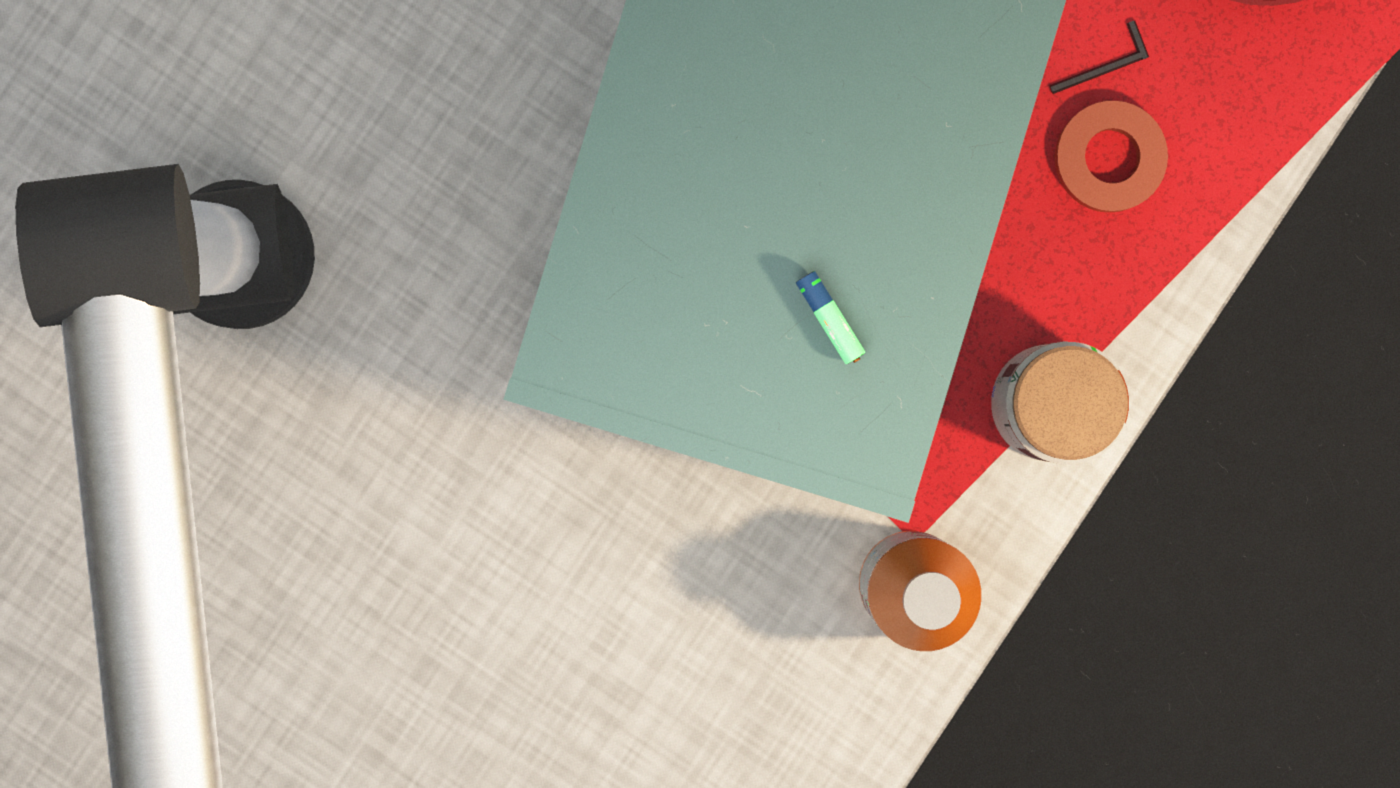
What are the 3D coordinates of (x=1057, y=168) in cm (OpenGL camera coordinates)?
(20.7, 13.1, -217.8)

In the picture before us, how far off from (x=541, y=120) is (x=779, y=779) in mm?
408

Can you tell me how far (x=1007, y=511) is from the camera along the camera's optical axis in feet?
7.179

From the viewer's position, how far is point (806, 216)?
171.3 cm

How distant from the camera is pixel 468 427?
2.188 metres

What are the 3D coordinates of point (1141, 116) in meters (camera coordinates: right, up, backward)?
(0.254, 0.160, -2.168)

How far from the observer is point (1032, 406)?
2053 mm

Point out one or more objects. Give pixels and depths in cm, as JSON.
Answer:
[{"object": "jar", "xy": [1060, 402], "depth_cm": 205.3}, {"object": "battery", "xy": [830, 318], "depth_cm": 170.3}]

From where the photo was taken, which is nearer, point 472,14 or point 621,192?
point 621,192

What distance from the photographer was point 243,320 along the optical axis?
2.153 meters

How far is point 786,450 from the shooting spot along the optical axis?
1713 millimetres

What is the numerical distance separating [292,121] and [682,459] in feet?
0.985

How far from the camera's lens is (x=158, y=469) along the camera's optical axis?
1.676 meters

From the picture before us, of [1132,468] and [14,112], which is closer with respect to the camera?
[14,112]

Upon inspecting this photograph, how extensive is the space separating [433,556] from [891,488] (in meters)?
0.536

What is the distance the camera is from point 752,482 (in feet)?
7.179

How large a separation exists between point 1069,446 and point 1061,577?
103.0 centimetres

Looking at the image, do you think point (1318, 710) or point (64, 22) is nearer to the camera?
point (64, 22)
